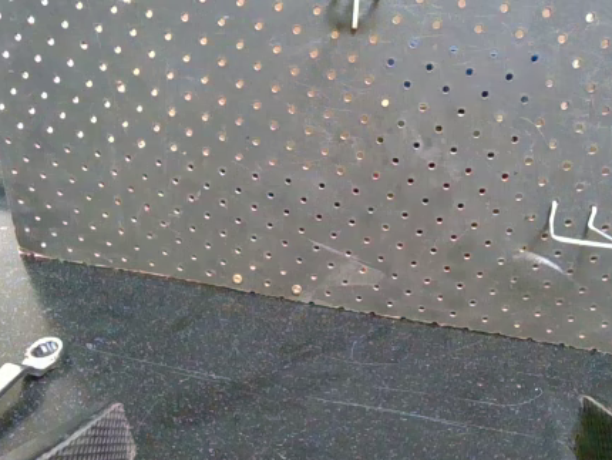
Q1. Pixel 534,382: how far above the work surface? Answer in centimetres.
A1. 0.0

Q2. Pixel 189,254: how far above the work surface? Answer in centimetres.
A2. 2.7

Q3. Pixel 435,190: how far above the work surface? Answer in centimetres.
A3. 11.2

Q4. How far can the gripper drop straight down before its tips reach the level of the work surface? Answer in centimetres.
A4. 15.4

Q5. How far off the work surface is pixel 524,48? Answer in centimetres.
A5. 21.0

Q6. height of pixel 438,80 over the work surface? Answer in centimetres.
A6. 18.6

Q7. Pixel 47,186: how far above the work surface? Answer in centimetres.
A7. 6.9

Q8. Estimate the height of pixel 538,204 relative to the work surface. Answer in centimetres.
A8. 11.2

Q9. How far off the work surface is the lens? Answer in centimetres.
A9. 23.3

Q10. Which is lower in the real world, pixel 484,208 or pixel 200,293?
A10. pixel 200,293

